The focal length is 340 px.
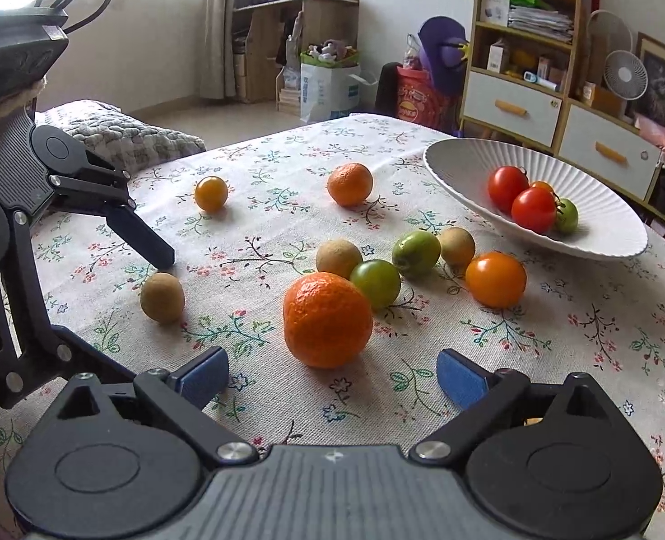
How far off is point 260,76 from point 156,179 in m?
2.012

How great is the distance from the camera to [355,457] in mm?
53

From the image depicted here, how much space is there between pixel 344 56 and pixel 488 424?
1.716m

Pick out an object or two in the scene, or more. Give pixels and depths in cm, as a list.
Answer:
- orange tomato (496, 278): 17.0 cm
- big mandarin (328, 320): 13.0 cm

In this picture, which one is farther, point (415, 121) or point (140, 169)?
point (415, 121)

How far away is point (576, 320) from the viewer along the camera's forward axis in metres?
0.172

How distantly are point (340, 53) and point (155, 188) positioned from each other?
147.1cm

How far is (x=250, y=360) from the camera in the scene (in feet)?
0.494

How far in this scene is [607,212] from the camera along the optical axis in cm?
22.9

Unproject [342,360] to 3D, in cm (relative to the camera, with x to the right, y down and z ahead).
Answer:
(0.4, 3.8, 13.7)

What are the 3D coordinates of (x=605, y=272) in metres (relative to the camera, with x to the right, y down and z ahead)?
(0.230, 0.002, 0.215)

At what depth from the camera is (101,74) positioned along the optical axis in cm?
146.6

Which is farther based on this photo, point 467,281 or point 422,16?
point 422,16

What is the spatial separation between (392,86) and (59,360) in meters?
1.480

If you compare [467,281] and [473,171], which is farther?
[473,171]

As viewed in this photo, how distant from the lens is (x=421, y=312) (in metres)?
0.179

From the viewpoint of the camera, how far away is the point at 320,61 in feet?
4.459

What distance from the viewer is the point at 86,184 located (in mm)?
144
